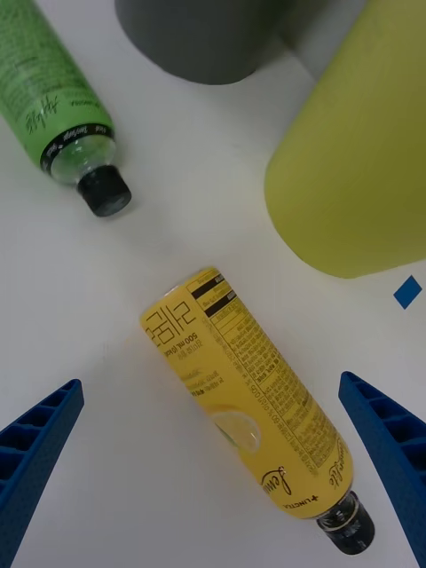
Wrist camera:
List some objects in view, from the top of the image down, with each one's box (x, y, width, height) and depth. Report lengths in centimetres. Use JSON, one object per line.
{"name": "green bottle", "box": [0, 0, 131, 217], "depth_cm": 21.3}
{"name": "yellow bottle", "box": [265, 0, 161, 278], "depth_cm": 23.1}
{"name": "dark gray cylinder", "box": [115, 0, 178, 84], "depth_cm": 29.4}
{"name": "yellow bottle", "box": [140, 268, 234, 286], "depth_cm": 20.5}

